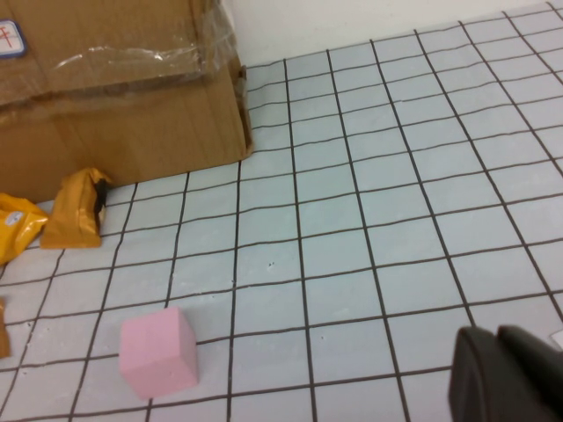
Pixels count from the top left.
Farther one, the pink cube at (158,352) or the surface at (409,47)?
Answer: The surface at (409,47)
Determine whether the surface at (412,387) is positioned at a distance of less than 20 cm from the camera.
Answer: No
Need depth of the surface at (127,367) from the camera.
Answer: 31.7 cm
Which is nearest the camera out of the surface at (354,165) and the surface at (497,55)?
Answer: The surface at (354,165)
